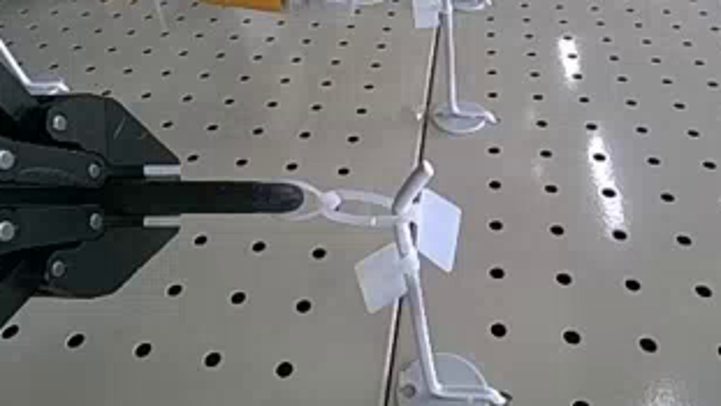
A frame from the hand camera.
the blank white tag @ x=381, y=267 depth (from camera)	0.13 metres
